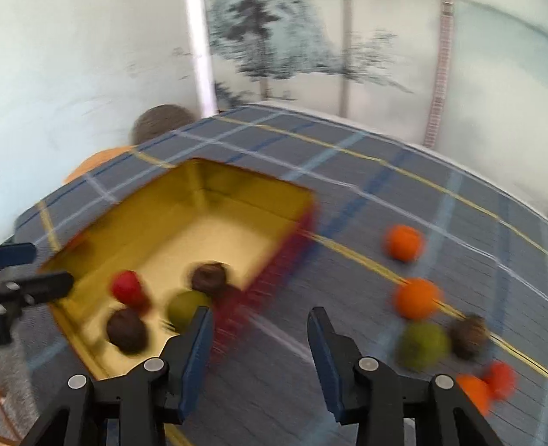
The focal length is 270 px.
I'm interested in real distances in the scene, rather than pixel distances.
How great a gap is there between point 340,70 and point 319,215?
3.282ft

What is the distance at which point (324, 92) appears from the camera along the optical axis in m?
1.125

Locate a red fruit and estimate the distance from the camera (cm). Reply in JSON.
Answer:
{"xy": [126, 288], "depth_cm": 19.4}

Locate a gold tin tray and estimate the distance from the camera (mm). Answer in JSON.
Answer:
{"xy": [262, 187], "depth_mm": 285}

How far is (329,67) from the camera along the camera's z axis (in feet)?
3.386

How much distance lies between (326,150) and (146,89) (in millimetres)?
1495

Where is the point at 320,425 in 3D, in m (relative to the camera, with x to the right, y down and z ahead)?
(0.032, 0.130, 0.134)

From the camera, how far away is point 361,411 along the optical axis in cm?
5.8

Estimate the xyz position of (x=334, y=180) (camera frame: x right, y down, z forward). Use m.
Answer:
(0.083, -0.059, 0.357)

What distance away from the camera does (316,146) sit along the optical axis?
443 mm

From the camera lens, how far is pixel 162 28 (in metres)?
1.247

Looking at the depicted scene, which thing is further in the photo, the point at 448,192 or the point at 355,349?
the point at 448,192

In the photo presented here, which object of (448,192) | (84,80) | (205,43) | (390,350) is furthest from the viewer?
(205,43)

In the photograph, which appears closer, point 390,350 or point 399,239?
point 390,350

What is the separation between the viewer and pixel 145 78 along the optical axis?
1353 mm

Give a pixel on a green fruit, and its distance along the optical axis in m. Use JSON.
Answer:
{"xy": [185, 306], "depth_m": 0.172}

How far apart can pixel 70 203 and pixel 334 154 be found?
449 millimetres

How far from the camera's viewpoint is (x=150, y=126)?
4.726 feet

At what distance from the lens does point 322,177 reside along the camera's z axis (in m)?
0.363

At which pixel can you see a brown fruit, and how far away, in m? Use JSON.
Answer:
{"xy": [470, 335], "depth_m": 0.153}

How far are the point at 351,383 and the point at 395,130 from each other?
97.6 cm
